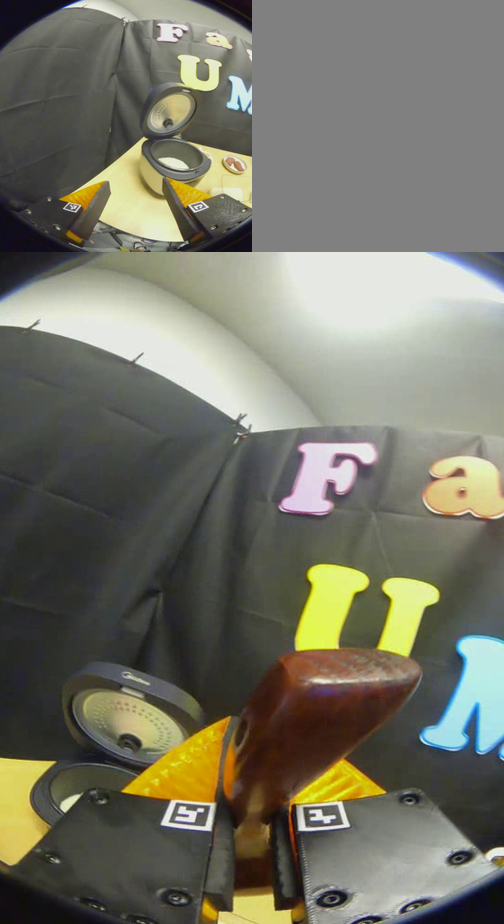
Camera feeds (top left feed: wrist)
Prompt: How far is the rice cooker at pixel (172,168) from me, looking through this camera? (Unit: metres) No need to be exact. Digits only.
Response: 0.29

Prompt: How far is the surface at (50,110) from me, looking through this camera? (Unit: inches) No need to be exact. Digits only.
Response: 23

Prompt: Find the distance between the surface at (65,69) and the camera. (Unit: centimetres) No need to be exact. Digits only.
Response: 59

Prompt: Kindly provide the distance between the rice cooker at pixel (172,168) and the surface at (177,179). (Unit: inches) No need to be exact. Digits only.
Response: 2

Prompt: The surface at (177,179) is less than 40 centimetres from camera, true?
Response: yes

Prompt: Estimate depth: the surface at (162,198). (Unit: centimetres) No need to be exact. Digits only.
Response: 32

